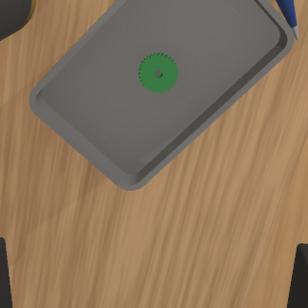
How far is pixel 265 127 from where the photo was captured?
37.6cm

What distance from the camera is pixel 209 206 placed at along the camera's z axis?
1.319 feet

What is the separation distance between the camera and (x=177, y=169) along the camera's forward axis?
0.389 metres

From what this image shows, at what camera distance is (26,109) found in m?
0.370

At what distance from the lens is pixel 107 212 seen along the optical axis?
1.324ft

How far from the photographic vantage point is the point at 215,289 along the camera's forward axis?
43.4 centimetres

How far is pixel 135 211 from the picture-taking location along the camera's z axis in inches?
15.87

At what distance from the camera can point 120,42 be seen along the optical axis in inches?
13.69
